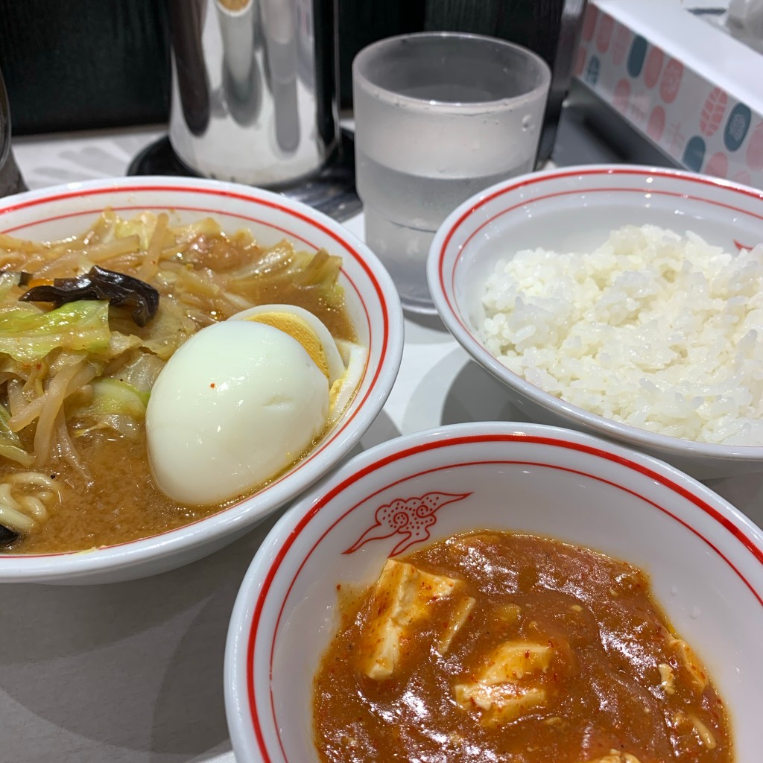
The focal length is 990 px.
Can you tell how far the boiled egg half at (247, 402) is from the camera (inches)? Digits only.
10.0

Estimate the camera's range to point (674, 383). (in inches) Digits only.
11.4

How far does the camera sit from the glass of water at (437, 137) (inches)? Digits only.
12.9

Work out how far point (718, 457) is from the glass of water at (437, 137). (in inches) Digits only.
5.6

how far away is point (718, 457) from the camera in this shot
(in inches) Digits only.
9.7

